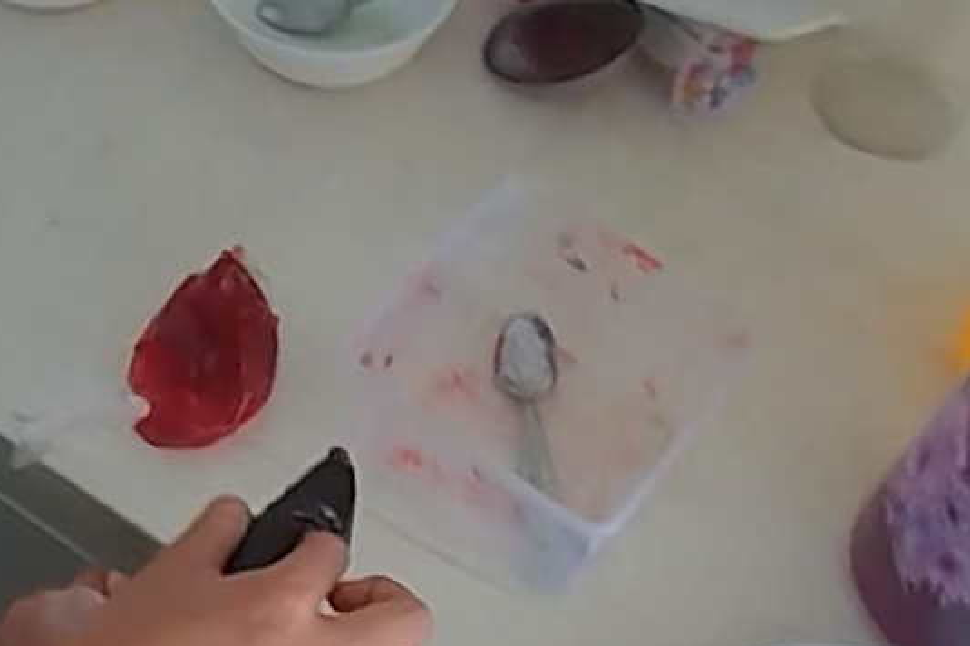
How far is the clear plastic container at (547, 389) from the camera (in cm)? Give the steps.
Edge pixels: (637, 242), (409, 536)
Real size: about 16.6 cm
Size in the image = sqrt((637 - 409)^2 + (536 - 242)^2) = 372 px
Focal length: about 1190 px
Distance = focal length * real size / size in the image = 1190 * 16.6 / 372 = 53.1 cm
